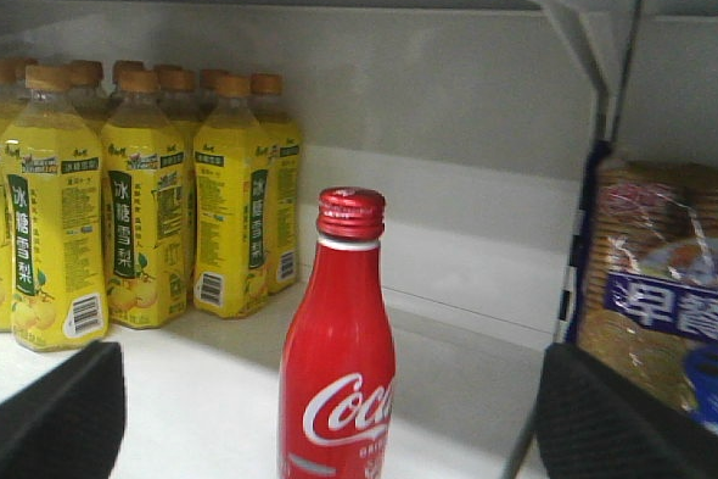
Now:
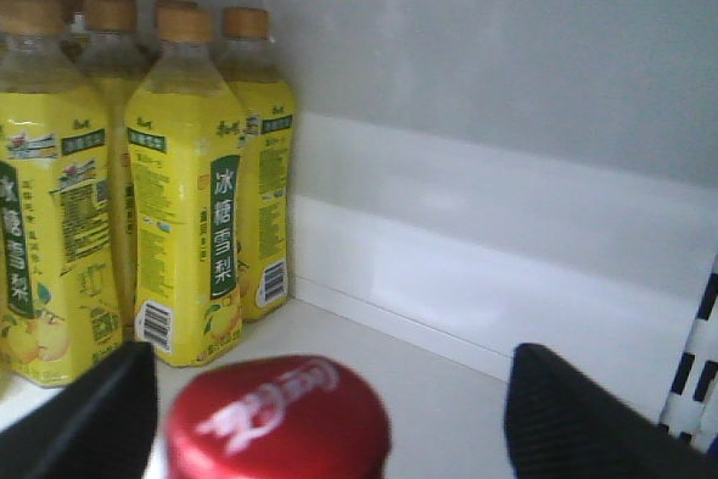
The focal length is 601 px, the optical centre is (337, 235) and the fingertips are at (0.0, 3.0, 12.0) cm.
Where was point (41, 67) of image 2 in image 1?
[146, 112]
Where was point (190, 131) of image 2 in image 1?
[239, 152]
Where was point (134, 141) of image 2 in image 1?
[200, 161]
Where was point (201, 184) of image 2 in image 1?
[245, 187]
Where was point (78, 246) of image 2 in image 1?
[165, 229]
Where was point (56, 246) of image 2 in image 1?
[153, 228]
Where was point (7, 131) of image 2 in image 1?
[128, 151]
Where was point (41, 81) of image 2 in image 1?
[146, 121]
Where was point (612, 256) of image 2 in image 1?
[519, 230]
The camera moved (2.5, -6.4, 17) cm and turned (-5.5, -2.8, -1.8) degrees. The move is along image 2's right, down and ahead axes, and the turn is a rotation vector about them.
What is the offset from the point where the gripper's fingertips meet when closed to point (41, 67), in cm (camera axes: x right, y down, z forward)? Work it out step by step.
In image 1: (146, 112)
Lens distortion: small
With the camera's turn undone = (146, 112) rotated by (5.5, 2.8, 1.8) degrees = (178, 47)
Shift in x = 178 − 41 = 137 px
Pixels from centre = 178 − 337 = -159 px
Depth = (focal length × move right − pixels from centre × move ahead) ÷ shift = (601 × 2.5 − (-159) × 17) ÷ 137 = (1502.5 − (-2703)) ÷ 137 = 4205.5 ÷ 137 = 30.7 cm
Right of the camera = (x − centre x) × depth ÷ focal length = (41 − 337) × 30.7 ÷ 601 = -15.1 cm
Down from the camera = (y − centre y) × depth ÷ focal length = (67 − 235) × 30.7 ÷ 601 = -8.6 cm
From the fingertips = (right, down, depth) − fingertips = (-15.1, -8.6, 30.7) − (0.0, 3.0, 12.0) = (-15.1, -11.6, 18.7) cm
Would closing now pinch that exact spot? no
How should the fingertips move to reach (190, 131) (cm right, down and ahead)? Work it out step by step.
In image 1: (239, 152)
Lens distortion: small
With the camera's turn undone = (239, 152) rotated by (5.5, 2.8, 1.8) degrees = (271, 90)
Shift in x = 271 − 190 = 81 px
Pixels from centre = 271 − 337 = -66 px
Depth = (focal length × move right − pixels from centre × move ahead) ÷ shift = (601 × 2.5 − (-66) × 17) ÷ 81 = (1502.5 − (-1122)) ÷ 81 = 2624.5 ÷ 81 = 32.4 cm
Right of the camera = (x − centre x) × depth ÷ focal length = (190 − 337) × 32.4 ÷ 601 = -7.9 cm
Down from the camera = (y − centre y) × depth ÷ focal length = (131 − 235) × 32.4 ÷ 601 = -5.6 cm
From the fingertips = (right, down, depth) − fingertips = (-7.9, -5.6, 32.4) − (0.0, 3.0, 12.0) = (-7.9, -8.6, 20.4) cm
Would closing now pinch that exact spot? no
